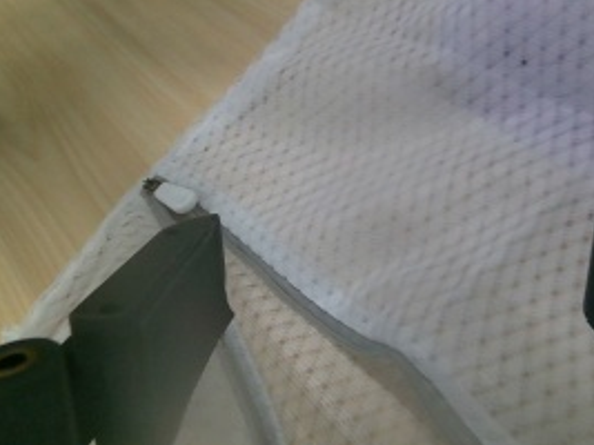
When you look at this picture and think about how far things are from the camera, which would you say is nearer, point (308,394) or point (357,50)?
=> point (308,394)
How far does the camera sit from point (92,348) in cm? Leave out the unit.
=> 6.8
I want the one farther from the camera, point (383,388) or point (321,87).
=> point (321,87)
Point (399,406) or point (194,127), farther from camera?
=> point (194,127)
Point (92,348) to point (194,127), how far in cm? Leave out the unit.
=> 17.2
